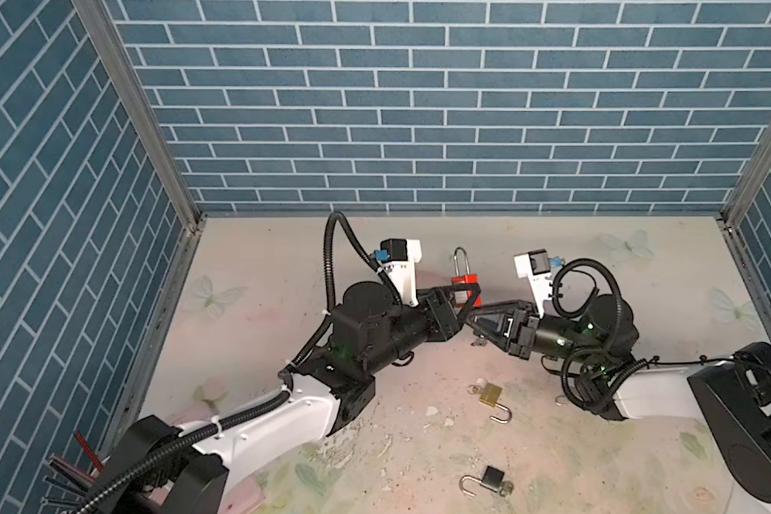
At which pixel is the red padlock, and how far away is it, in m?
(468, 280), 0.794 m
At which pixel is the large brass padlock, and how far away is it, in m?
(490, 392), 0.961 m
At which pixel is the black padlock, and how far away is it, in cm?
(495, 479), 86.8 cm
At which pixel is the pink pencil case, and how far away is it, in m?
(247, 495), 0.829 m
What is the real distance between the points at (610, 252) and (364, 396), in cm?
70.3
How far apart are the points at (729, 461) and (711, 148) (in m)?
0.787
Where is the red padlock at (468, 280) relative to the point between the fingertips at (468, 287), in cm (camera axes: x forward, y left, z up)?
-2.2, 0.1, 1.2
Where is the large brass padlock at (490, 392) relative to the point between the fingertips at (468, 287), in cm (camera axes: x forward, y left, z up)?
14.5, -4.5, -18.1
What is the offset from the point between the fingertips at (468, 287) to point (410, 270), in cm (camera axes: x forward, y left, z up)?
-7.0, 7.9, 2.6
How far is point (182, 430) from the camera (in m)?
0.481
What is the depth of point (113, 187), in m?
0.988
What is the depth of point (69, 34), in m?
0.880
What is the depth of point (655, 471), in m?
0.889
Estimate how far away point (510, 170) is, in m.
1.185
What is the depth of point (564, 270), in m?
0.778
